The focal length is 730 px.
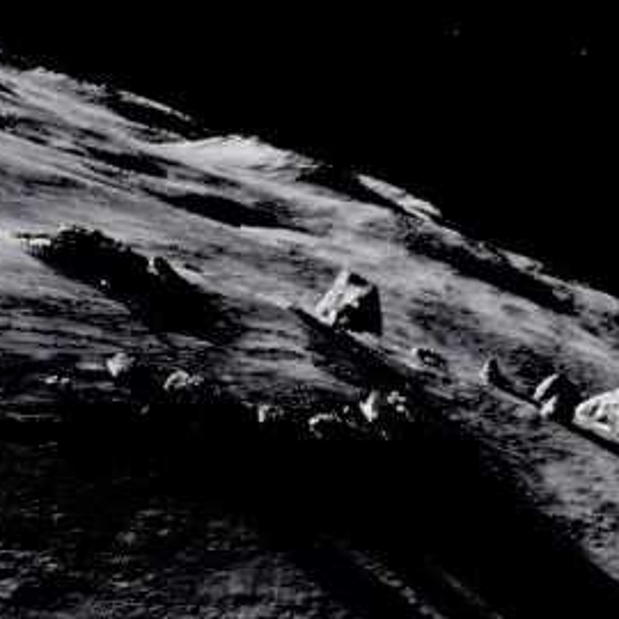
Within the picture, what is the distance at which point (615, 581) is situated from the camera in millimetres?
19603

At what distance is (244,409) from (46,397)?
4.82m

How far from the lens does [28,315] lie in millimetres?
18958

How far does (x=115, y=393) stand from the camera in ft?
55.8

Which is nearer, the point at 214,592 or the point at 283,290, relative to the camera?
the point at 214,592

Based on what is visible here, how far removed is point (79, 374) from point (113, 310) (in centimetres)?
442

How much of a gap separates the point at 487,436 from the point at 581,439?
981 centimetres

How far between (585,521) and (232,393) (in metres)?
13.2

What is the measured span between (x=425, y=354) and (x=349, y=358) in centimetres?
1577

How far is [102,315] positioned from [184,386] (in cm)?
451

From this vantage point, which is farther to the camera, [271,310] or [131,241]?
[131,241]

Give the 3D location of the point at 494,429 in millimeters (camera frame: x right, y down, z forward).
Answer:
(7787, 5160, 29798)

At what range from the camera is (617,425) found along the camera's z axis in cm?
5015

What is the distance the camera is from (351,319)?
1978 inches

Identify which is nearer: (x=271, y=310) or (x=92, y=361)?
(x=92, y=361)

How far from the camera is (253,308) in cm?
2876

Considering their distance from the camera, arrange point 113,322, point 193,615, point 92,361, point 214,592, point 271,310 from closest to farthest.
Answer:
1. point 193,615
2. point 214,592
3. point 92,361
4. point 113,322
5. point 271,310

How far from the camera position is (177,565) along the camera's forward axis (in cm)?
1247

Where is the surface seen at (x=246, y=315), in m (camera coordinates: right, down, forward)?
(-2.20, 0.39, 27.17)

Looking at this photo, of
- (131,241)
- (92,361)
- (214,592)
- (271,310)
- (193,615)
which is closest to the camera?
(193,615)

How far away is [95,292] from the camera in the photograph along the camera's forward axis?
22500 millimetres

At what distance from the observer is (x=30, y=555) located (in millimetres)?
11201

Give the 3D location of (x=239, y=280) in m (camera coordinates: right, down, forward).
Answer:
(-6.20, -2.15, 69.48)
